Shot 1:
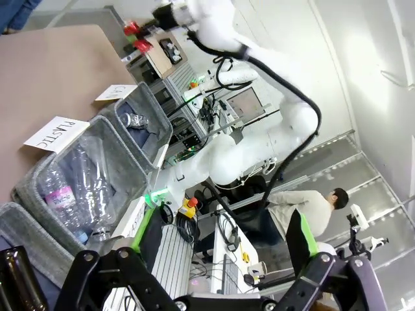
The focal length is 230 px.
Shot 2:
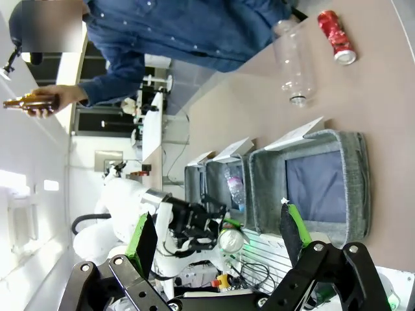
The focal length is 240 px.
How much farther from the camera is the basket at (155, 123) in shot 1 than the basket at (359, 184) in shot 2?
508 mm
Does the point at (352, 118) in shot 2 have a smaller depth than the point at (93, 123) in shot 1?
yes
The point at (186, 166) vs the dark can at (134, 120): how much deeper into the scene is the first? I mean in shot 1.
about 170 mm
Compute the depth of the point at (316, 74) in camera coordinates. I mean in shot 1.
about 2385 mm
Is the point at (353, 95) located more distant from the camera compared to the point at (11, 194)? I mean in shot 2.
no
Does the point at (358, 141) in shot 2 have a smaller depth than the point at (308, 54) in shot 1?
yes
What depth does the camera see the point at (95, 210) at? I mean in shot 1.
about 494 mm
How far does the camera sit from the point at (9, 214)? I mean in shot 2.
about 2076 mm
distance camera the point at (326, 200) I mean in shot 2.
about 446 mm
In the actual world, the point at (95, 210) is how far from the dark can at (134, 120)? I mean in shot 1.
about 355 mm
